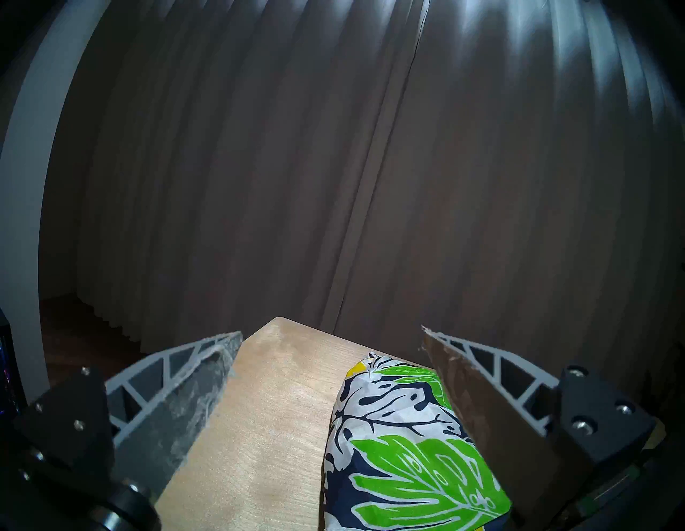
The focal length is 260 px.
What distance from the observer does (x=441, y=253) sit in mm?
1034

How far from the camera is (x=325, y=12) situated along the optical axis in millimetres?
1008

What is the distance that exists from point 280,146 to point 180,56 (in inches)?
33.11

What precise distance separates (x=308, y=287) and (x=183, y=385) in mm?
1074

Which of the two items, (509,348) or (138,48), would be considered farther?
(138,48)

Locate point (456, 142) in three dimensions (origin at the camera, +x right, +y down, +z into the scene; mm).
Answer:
(478, -483, 984)

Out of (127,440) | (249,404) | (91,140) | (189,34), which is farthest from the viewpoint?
(91,140)

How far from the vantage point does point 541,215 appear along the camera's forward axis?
3.077ft

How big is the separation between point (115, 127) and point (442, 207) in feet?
5.973

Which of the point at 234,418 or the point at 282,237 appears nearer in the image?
the point at 234,418

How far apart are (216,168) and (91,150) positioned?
1010 millimetres

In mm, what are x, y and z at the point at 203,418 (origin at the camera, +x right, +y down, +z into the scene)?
(-43, 50, 77)

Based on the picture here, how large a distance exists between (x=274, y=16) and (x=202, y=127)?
640mm

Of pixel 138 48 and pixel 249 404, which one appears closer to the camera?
pixel 249 404

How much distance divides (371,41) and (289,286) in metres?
1.123

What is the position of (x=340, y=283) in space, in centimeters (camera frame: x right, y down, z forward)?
(1.6, 8.5, 110.8)

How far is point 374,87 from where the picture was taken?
100.9 cm

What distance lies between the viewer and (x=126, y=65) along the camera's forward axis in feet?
4.008

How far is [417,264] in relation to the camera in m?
1.055

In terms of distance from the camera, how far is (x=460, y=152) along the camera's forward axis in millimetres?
985

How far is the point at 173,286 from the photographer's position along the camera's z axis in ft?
4.143

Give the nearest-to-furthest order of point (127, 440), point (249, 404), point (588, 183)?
point (127, 440)
point (249, 404)
point (588, 183)

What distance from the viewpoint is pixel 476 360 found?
0.269ft
